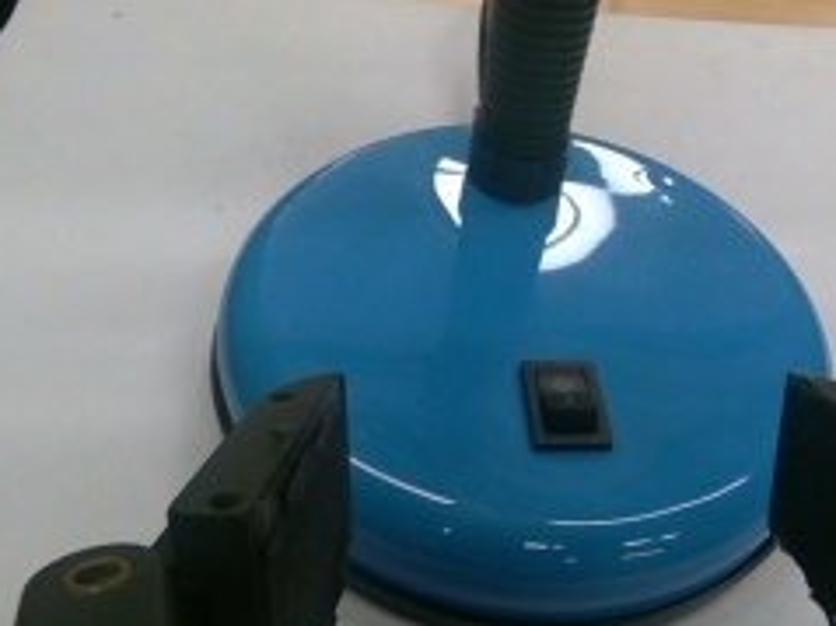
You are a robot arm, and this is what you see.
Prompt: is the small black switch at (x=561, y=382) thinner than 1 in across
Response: Yes.

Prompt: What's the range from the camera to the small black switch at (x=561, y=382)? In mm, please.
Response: That's 149 mm.

